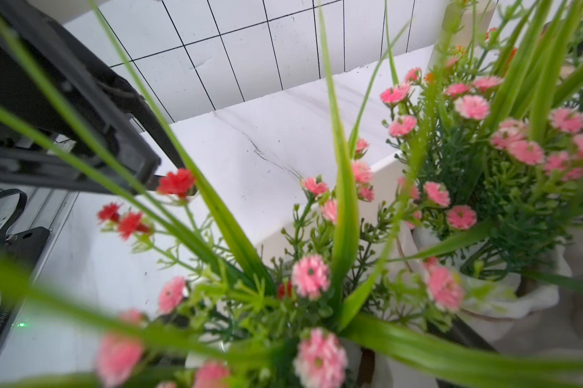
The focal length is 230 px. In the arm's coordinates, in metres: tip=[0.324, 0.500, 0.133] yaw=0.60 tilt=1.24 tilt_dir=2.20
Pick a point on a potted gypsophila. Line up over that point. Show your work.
Potted gypsophila: at (529, 164)
Going straight down, the gripper lands at: (308, 312)
Offset right in the image ≈ 0.082 m
Offset up in the image ≈ 0.032 m
Image right, in the arm's axes = (cos(yaw), sin(yaw)) = (cos(0.60), sin(0.60)) = (0.825, 0.565)
Image up, in the arm's axes = (-sin(yaw), cos(yaw)) = (-0.565, 0.825)
Move = offset right × image right + offset up × image up = 0.082 × (0.825, 0.565) + 0.032 × (-0.565, 0.825) = (0.050, 0.073) m
Target = tip + move = (0.324, 0.500) + (0.050, 0.073) = (0.374, 0.573) m
Distance to move = √(0.050² + 0.073²) = 0.088 m
Lined up to begin with (within 0.02 m)? 0.088 ≥ 0.02, so no
